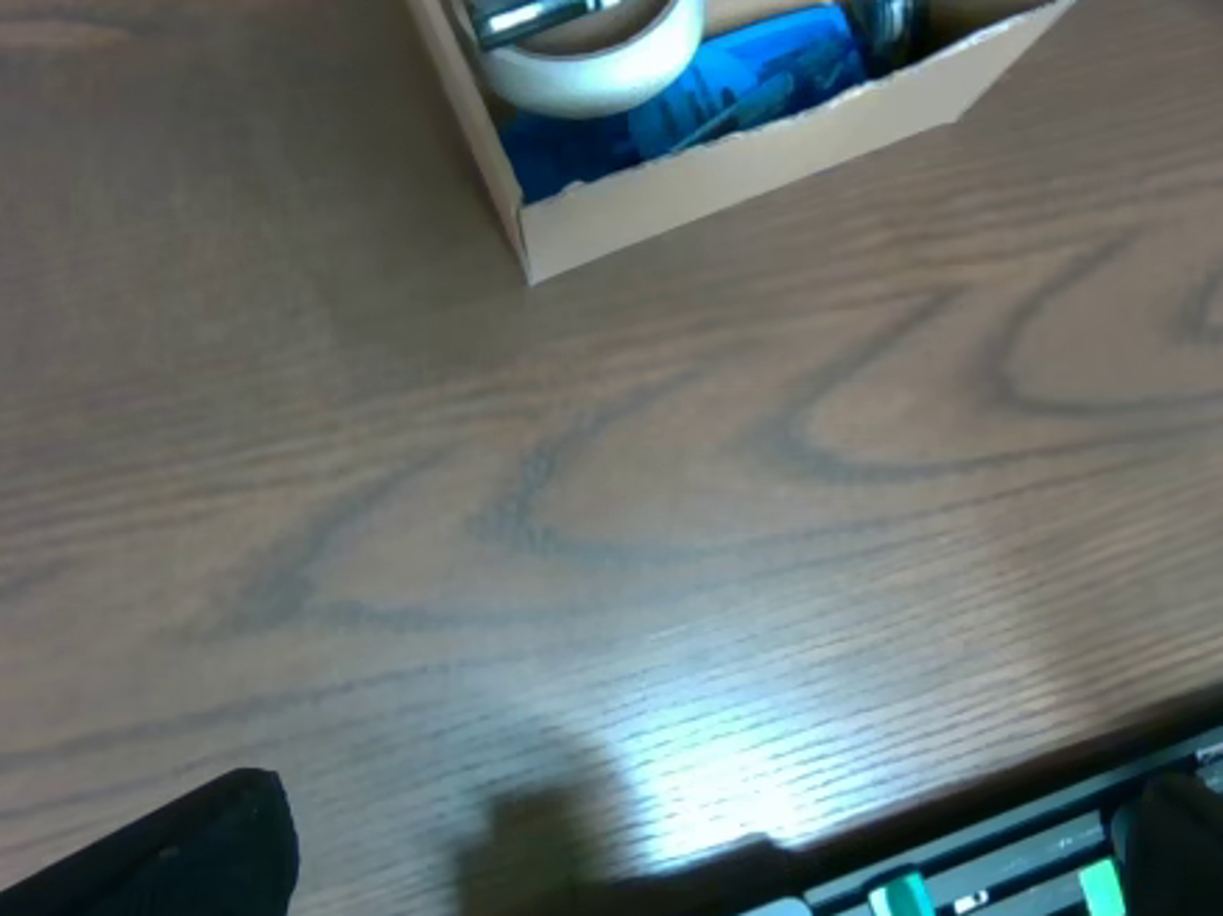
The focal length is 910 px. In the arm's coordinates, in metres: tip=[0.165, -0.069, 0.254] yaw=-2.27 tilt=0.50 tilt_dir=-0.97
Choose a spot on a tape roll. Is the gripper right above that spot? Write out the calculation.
Tape roll: pixel (587, 85)
Going straight down, the gripper lands at: (601, 608)
Offset right in the image ≈ -0.008 m
Offset up in the image ≈ 0.185 m
Image right, in the arm's axes = (cos(yaw), sin(yaw)) = (cos(-2.27), sin(-2.27)) = (-0.644, -0.765)
Image up, in the arm's axes = (-sin(yaw), cos(yaw)) = (0.765, -0.644)
Move = offset right × image right + offset up × image up = -0.008 × (-0.644, -0.765) + 0.185 × (0.765, -0.644) = (0.147, -0.113) m
Goal = tip + move = (0.165, -0.069) + (0.147, -0.113) = (0.312, -0.182) m
Distance to move = √(0.147² + (-0.113)²) = 0.185 m
Lined up (within 0.02 m)? 0.185 ≥ 0.02, so no
